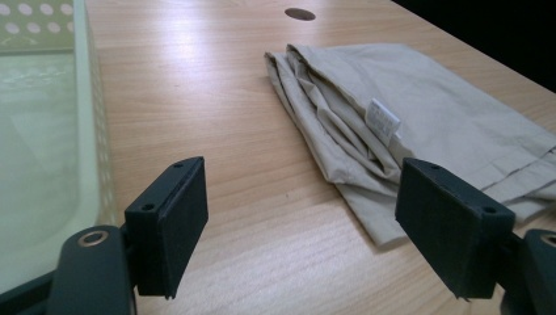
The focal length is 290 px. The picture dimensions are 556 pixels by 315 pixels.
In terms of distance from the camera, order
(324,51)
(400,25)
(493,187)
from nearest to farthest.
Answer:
(493,187) → (324,51) → (400,25)

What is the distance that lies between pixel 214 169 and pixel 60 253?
141mm

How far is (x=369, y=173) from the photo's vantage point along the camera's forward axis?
202mm

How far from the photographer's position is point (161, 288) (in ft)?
0.236

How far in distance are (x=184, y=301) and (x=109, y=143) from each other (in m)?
0.127

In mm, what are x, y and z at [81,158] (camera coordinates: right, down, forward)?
(-62, 0, 90)

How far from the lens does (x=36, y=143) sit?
0.637ft

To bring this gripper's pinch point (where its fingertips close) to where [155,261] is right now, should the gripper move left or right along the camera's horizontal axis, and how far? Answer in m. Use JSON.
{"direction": "left", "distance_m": 0.040}

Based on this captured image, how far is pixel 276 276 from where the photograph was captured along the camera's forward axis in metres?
0.156

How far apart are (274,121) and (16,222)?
18.3cm

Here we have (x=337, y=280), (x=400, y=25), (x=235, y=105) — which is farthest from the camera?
(x=400, y=25)

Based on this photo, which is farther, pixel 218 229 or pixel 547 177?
pixel 547 177

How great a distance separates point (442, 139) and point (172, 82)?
0.248 metres

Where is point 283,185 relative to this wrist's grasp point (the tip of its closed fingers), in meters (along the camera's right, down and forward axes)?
(-0.005, 0.012, 0.087)

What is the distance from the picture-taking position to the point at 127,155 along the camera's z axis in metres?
0.199

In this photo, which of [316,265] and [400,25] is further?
[400,25]

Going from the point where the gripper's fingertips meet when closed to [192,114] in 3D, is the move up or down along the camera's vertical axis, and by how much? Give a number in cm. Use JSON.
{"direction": "up", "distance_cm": 4.3}

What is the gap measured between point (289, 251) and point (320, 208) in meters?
0.040

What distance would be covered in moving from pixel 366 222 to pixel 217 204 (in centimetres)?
9.7

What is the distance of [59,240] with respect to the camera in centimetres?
6.5

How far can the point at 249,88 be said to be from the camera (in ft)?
0.920

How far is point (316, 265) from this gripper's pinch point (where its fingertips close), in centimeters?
7.5

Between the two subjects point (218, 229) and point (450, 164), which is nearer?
point (218, 229)

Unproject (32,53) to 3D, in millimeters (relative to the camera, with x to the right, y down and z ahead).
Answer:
(-228, -97, 262)

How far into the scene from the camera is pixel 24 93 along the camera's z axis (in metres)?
0.226

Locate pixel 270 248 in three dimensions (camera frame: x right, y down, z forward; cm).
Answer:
(-0.4, 5.3, 16.7)

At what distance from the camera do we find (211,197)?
18.5 cm
